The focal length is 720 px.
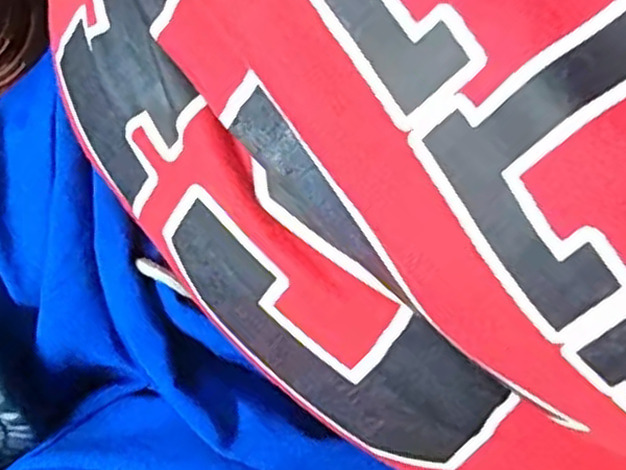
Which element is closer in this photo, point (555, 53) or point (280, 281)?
point (555, 53)

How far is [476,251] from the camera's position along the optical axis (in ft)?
0.485

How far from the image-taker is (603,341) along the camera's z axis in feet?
0.473

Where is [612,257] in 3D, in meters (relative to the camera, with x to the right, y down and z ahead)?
(0.050, 0.004, 0.136)

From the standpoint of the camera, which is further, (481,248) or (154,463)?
(154,463)

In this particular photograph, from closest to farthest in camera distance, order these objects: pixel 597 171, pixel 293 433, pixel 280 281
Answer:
pixel 597 171 → pixel 280 281 → pixel 293 433

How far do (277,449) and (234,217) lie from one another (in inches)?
4.17

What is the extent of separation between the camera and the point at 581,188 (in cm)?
13.4

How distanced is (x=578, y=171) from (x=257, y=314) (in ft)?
0.367

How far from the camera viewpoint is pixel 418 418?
0.218m

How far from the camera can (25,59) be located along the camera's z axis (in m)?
0.697

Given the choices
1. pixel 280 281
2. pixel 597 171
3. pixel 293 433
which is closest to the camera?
pixel 597 171

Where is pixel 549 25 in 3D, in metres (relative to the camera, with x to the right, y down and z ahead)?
(0.039, -0.036, 0.134)

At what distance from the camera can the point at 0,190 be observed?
1.006ft

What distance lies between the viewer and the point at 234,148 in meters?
0.202

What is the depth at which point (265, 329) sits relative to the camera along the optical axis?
0.222 meters

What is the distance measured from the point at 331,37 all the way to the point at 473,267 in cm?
5.4

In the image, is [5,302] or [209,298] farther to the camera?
[5,302]

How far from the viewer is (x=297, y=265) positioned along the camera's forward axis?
0.682 ft

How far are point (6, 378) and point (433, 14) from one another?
22.6 cm

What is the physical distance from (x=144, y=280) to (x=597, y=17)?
19.4 centimetres

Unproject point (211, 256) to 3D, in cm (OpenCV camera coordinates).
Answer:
(-3.2, 0.7, 22.1)

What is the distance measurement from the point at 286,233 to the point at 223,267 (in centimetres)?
2.7
